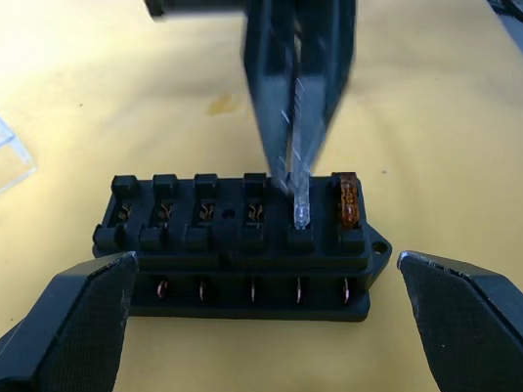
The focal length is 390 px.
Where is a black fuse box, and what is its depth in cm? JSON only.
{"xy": [222, 251], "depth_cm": 11.9}
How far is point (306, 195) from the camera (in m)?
0.115
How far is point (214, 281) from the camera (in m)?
0.124
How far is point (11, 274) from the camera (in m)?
0.156
